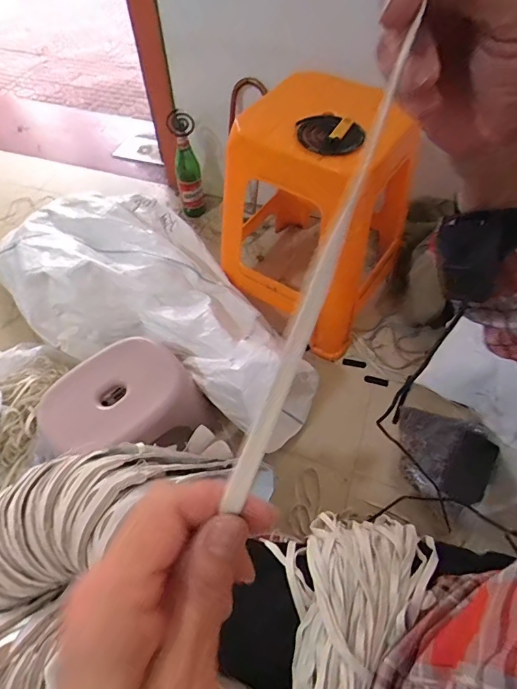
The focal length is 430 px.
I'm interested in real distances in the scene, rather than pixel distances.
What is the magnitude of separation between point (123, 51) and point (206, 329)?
6.645 ft

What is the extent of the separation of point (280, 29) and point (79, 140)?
3.466ft

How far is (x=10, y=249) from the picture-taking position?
1.134 m

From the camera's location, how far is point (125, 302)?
979 mm

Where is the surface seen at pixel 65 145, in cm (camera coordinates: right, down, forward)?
(-74.4, -76.6, 167.4)

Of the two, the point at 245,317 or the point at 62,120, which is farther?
the point at 62,120

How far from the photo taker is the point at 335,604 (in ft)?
1.358

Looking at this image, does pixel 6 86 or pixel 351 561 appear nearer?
pixel 351 561

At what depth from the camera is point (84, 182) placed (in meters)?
1.443

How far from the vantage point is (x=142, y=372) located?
849 mm

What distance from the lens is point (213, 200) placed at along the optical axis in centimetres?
141.7

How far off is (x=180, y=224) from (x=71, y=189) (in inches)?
21.85

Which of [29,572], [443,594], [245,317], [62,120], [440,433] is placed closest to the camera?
[443,594]

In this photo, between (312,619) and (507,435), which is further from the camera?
(507,435)

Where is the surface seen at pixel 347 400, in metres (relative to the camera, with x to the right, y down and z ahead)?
(0.210, 0.133, 1.028)

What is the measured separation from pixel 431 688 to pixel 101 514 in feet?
1.189

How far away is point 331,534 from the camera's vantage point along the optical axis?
1.601 ft

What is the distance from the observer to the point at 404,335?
1.133m

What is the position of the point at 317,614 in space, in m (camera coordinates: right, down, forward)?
(0.056, 0.258, 0.416)

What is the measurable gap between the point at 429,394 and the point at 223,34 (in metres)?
0.994

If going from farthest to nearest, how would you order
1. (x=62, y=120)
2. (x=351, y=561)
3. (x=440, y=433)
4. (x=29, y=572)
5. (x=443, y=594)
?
(x=62, y=120)
(x=440, y=433)
(x=29, y=572)
(x=351, y=561)
(x=443, y=594)

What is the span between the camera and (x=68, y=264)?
96.7cm

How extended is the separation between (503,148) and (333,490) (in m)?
0.799
